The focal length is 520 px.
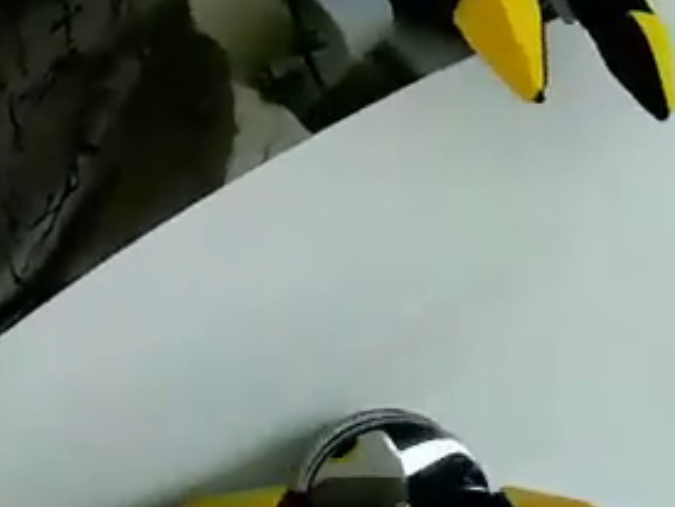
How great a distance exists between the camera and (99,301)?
0.217m

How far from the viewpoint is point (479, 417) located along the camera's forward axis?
0.206 m

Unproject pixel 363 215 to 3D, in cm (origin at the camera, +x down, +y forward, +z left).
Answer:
(-1.7, 23.2, -1.1)

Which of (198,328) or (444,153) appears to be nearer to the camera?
(198,328)

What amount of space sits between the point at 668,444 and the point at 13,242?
1.098 feet

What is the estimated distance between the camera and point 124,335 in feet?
0.696

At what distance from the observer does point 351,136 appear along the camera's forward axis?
24.5 centimetres

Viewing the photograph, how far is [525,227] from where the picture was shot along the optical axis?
23.3cm

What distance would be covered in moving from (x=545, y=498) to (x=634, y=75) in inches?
7.04

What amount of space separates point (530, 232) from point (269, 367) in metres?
0.134

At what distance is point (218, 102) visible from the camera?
1.188 feet

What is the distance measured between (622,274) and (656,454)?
0.092 metres

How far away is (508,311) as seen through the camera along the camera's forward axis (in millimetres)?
220

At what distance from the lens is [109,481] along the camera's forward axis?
0.631 ft

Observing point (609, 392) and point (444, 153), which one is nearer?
point (609, 392)

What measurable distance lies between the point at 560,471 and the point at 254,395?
0.447ft

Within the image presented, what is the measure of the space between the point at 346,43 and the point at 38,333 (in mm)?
299

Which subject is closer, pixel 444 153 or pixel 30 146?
pixel 30 146

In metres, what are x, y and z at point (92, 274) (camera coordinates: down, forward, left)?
(0.009, 0.220, 0.113)

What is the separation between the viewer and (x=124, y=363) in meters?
0.208

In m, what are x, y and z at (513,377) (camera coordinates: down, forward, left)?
(0.054, 0.212, -0.076)
